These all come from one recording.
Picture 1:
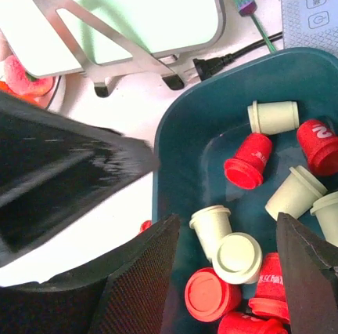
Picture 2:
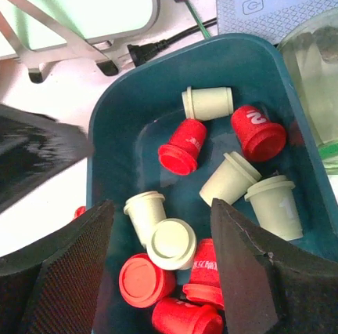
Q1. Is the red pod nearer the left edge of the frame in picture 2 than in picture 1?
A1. Yes.

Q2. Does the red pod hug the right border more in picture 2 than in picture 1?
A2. No.

